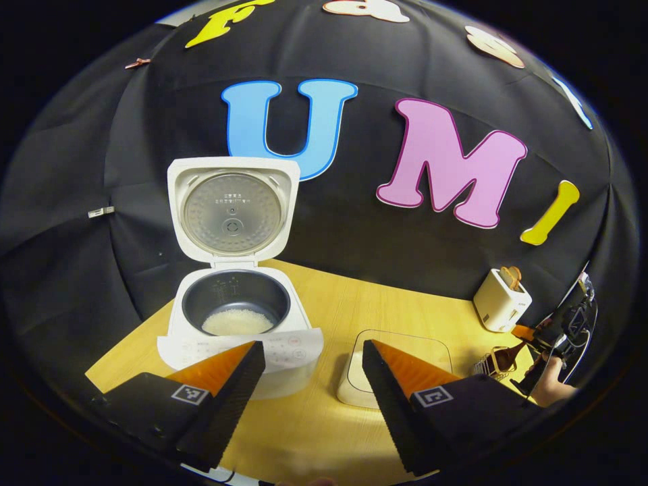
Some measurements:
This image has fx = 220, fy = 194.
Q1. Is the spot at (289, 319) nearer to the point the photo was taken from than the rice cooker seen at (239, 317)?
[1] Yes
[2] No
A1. [1] Yes

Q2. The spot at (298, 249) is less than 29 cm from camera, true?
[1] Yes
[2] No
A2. [2] No

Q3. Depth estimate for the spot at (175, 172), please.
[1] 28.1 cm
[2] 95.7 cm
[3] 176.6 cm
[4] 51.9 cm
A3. [1] 28.1 cm

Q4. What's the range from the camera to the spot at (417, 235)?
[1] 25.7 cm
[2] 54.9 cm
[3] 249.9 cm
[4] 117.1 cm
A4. [2] 54.9 cm

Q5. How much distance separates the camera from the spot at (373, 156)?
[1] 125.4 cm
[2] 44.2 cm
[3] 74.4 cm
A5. [2] 44.2 cm

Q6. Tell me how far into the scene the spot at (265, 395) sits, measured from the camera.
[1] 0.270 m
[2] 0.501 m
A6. [1] 0.270 m

